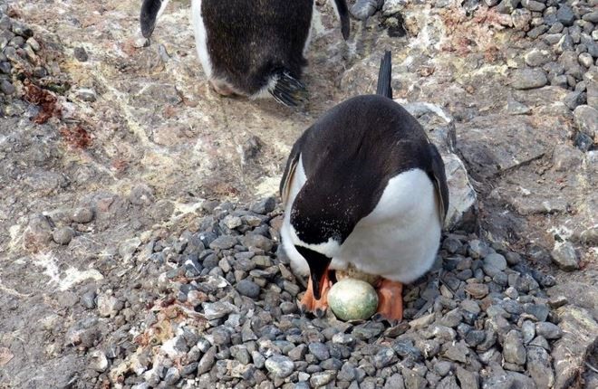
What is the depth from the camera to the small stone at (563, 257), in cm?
398.4
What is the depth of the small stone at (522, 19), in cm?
523.8
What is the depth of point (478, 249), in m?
3.740
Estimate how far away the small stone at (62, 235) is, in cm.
404.3
